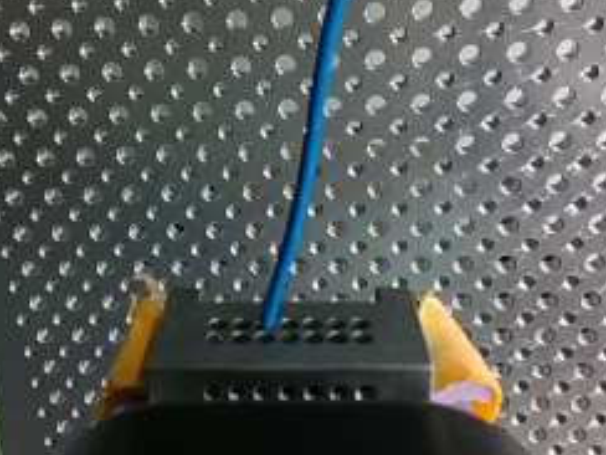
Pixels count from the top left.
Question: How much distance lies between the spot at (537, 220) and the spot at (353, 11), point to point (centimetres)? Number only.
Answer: 12.9

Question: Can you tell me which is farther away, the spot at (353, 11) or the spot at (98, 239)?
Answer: spot at (98, 239)

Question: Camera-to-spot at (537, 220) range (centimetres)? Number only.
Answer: 35.3

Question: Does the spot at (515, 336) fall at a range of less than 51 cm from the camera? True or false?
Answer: True.

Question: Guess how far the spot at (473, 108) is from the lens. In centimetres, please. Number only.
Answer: 33.5

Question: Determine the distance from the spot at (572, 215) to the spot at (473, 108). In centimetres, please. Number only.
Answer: 7.0

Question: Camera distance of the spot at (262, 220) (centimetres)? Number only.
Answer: 36.4

